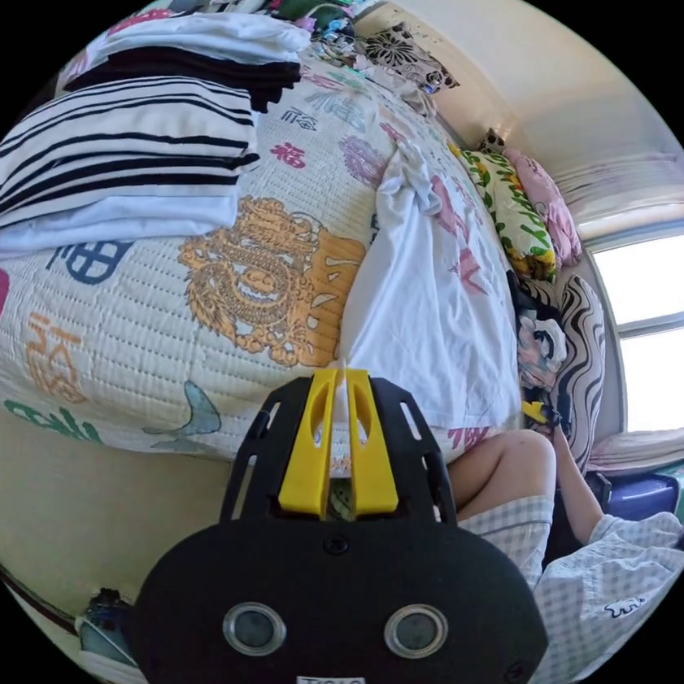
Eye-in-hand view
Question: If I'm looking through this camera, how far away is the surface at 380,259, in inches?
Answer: ~11.1 inches

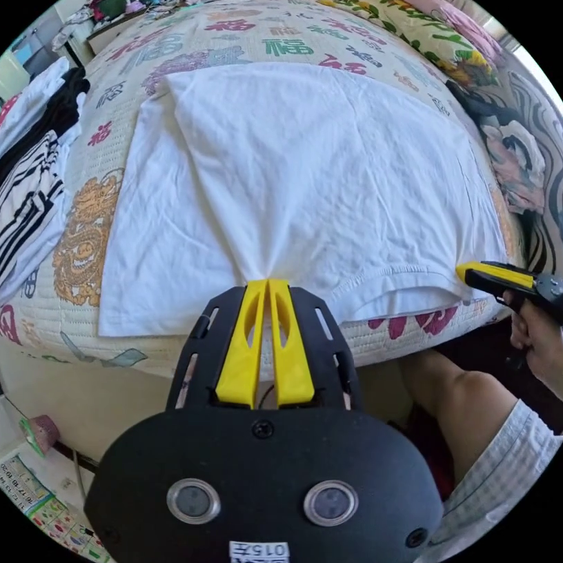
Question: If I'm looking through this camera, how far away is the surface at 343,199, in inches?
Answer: ~7.9 inches

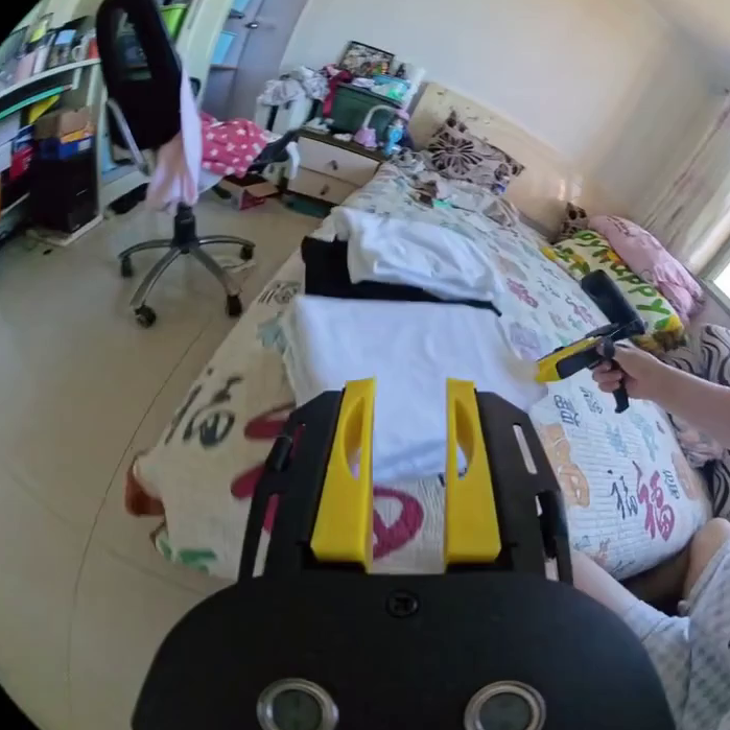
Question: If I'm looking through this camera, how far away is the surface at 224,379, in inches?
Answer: ~13.4 inches

